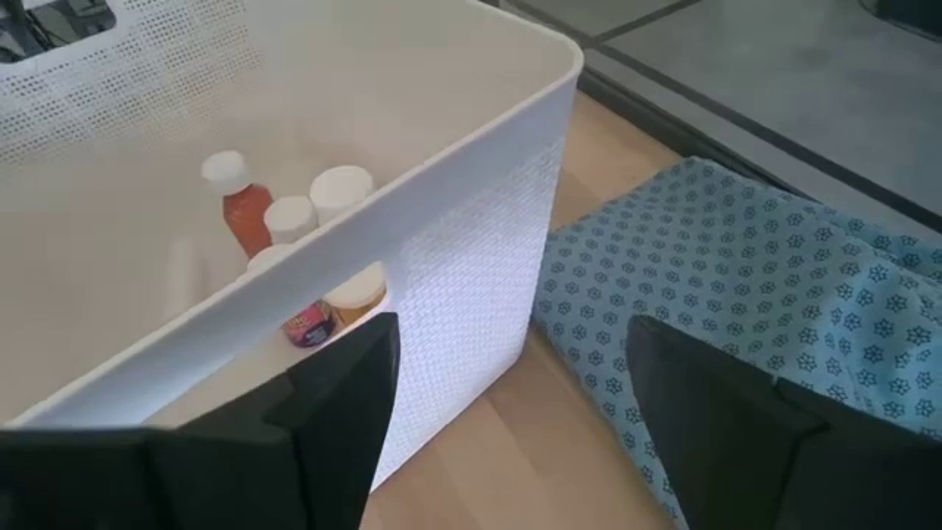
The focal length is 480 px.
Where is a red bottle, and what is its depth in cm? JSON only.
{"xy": [246, 198], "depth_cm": 34.8}
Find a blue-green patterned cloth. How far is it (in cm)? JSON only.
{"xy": [805, 289], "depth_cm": 28.4}
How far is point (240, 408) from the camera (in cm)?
6.5
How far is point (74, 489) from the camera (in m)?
0.038
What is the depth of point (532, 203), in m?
0.205
